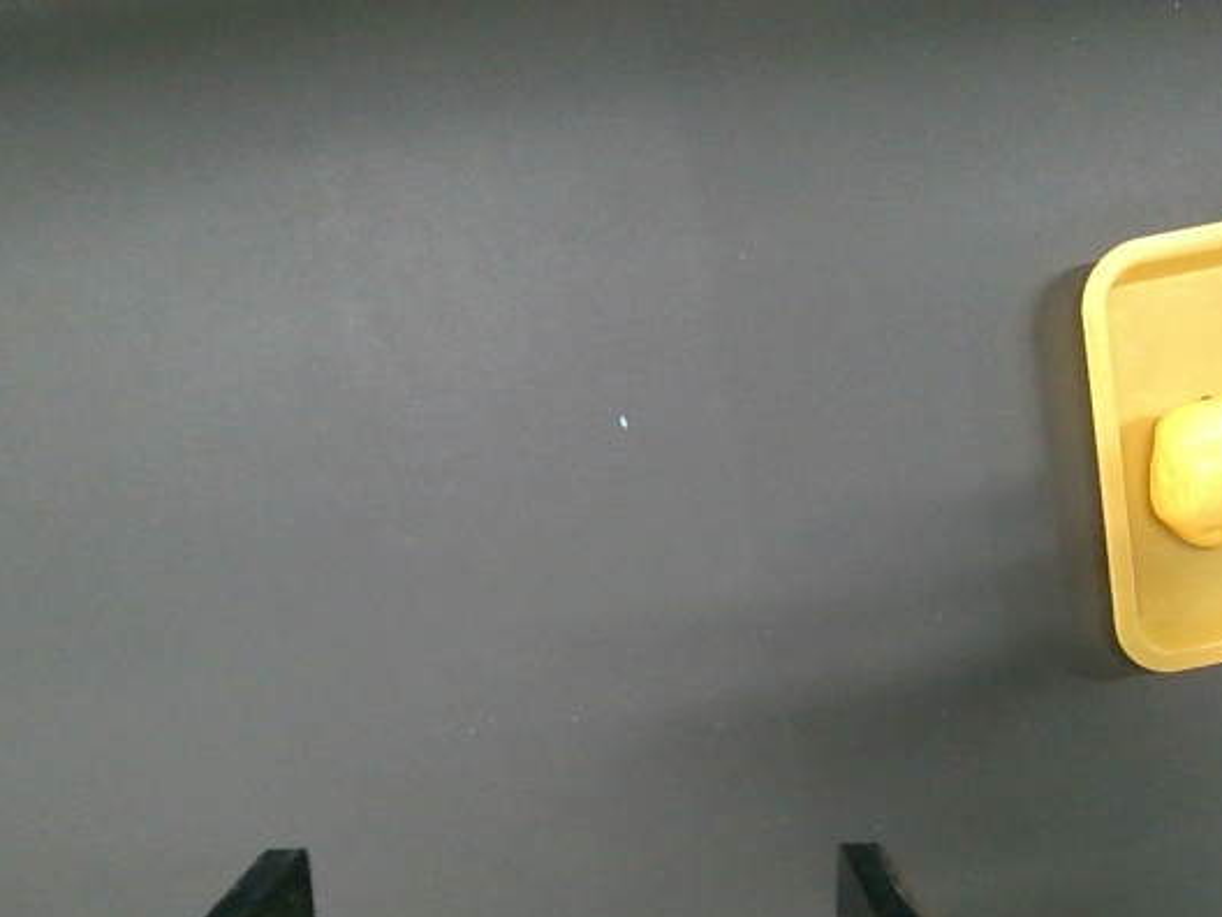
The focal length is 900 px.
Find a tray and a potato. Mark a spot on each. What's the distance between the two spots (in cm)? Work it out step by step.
Tray: at (1116, 464), depth ~ 53.7 cm
Potato: at (1209, 473), depth ~ 51.4 cm
Difference in the image plane ~ 4.2 cm
Depth difference = 53.7 - 51.4 = 2.3 cm
Total distance = sqrt(difference in the image plane**2 + depth difference**2) = sqrt(4.2**2 + 2.3**2) = 4.8 cm
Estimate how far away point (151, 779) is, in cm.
58.2
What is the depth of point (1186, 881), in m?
0.611
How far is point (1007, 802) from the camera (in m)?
0.599
